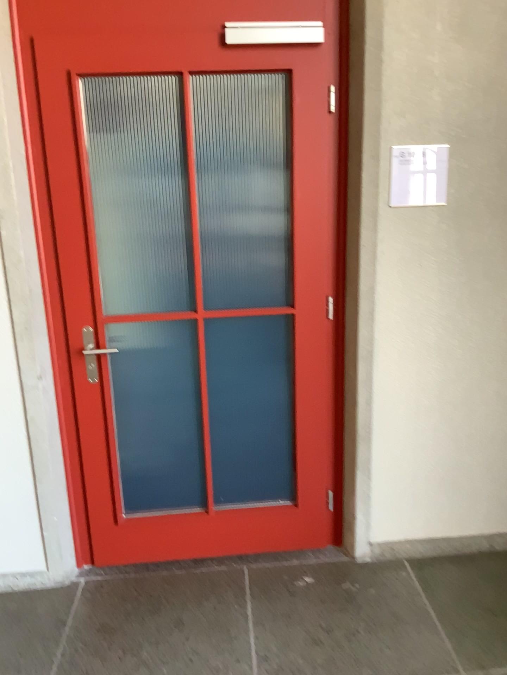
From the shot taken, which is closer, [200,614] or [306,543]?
[200,614]

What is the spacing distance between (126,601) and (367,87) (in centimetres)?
216

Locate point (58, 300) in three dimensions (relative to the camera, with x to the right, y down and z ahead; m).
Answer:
(-0.74, -0.11, 2.15)

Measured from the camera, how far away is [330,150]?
210cm

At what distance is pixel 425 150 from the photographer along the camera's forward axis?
6.78ft

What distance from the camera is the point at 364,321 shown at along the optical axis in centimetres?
221

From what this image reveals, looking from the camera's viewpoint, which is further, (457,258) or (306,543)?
(306,543)

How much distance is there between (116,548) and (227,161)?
5.55 ft

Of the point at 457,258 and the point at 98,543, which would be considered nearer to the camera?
the point at 457,258

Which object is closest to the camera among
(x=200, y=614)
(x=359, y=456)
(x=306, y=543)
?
(x=200, y=614)

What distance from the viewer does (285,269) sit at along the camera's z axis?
87.8 inches

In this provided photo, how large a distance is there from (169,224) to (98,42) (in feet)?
2.22

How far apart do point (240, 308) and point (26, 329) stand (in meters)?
0.81

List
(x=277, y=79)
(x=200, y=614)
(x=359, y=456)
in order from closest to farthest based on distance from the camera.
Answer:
(x=277, y=79), (x=200, y=614), (x=359, y=456)

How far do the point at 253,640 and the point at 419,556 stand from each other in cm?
85

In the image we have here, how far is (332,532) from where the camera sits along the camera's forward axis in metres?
2.50

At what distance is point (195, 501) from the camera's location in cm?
243

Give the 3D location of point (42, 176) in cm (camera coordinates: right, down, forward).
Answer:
(-75, -55, 200)

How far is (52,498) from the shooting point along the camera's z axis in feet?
7.45

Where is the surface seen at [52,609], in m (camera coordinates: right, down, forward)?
(-0.78, 1.10, 2.21)

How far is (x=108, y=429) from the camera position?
2.29 metres

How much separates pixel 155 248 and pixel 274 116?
1.24 meters

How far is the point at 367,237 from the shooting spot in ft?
6.98
